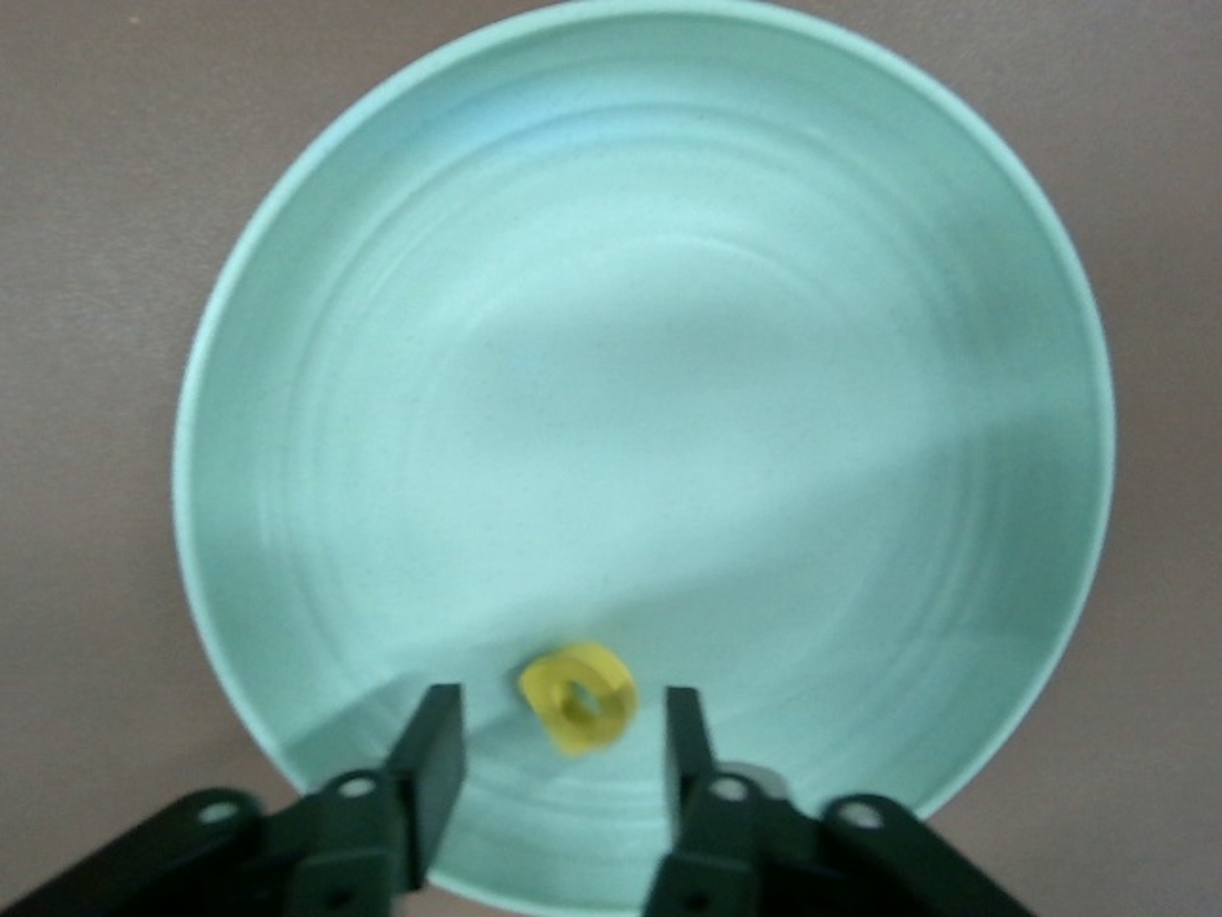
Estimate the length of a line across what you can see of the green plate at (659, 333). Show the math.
Physical span ≈ 19.4 cm
Edge pixels: (189, 594), (1087, 292)
Apparent span = √((1087 - 189)² + (594 - 292)²) = 947 px
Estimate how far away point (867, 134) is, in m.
0.152
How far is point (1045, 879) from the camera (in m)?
0.220
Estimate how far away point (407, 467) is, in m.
0.168
